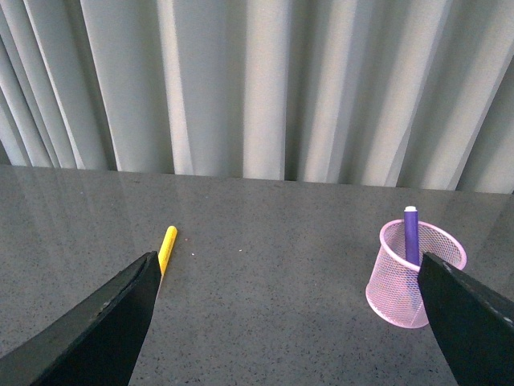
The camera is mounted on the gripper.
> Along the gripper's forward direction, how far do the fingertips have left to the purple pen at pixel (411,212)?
23.2 centimetres ahead.
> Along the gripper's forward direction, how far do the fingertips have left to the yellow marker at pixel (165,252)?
27.1 centimetres ahead.
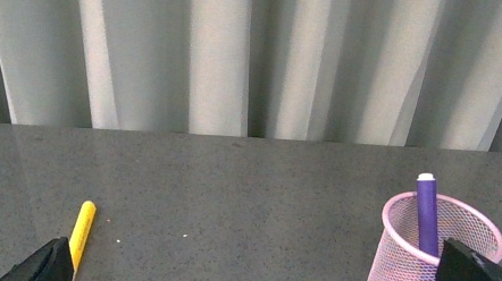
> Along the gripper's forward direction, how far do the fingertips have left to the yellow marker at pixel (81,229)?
28.7 centimetres ahead.
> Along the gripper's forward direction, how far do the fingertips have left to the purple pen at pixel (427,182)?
23.0 centimetres ahead.
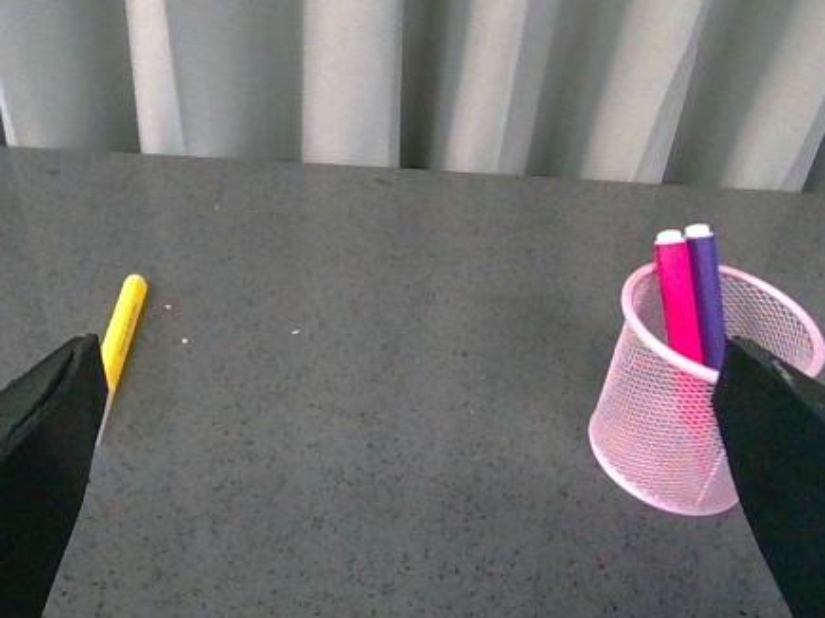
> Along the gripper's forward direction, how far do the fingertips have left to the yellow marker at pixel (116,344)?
26.9 centimetres ahead.
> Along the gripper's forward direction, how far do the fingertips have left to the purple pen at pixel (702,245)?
22.0 centimetres ahead.
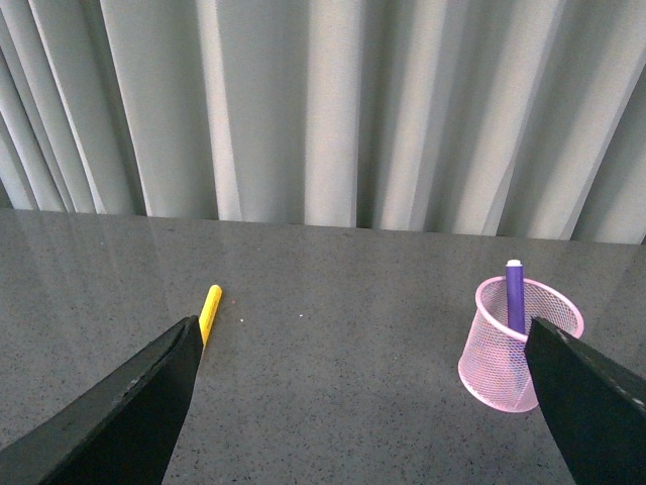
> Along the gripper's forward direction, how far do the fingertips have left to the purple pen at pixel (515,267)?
23.4 centimetres ahead.
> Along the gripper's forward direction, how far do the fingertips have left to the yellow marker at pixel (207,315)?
27.6 centimetres ahead.
